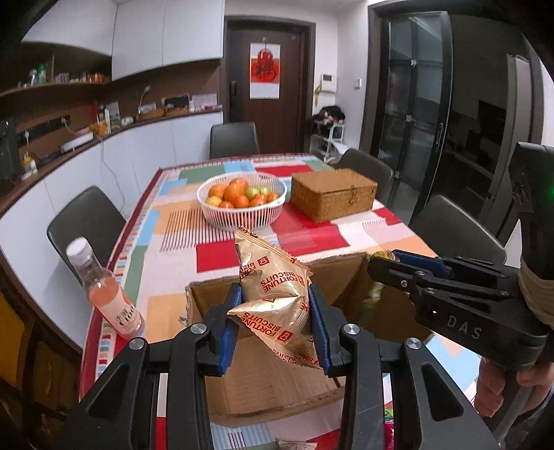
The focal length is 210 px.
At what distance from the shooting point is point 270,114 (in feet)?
7.013

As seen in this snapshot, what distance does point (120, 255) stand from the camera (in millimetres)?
440

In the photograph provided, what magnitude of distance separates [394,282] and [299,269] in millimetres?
73

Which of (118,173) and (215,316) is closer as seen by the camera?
(215,316)

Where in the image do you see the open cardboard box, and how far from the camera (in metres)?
[277, 381], 0.252 metres

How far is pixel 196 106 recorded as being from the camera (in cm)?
166.7

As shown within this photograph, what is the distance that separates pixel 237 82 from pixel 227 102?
0.270 meters

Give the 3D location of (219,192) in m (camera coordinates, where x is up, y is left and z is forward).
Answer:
(0.130, 0.167, 0.618)

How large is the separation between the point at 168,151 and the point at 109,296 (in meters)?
1.792

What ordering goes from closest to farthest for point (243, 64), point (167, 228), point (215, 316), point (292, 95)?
point (215, 316) → point (167, 228) → point (243, 64) → point (292, 95)

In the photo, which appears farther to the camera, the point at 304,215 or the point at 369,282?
the point at 304,215

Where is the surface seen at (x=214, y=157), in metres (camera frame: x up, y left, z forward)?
(0.599, 0.458, 1.510)

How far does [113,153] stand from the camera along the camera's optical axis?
1.180 m

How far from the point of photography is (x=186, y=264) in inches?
17.58

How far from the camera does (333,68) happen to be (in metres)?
1.774

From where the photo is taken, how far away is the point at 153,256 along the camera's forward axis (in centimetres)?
45.6

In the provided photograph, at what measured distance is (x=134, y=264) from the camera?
42.6 cm

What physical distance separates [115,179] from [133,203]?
1.230ft
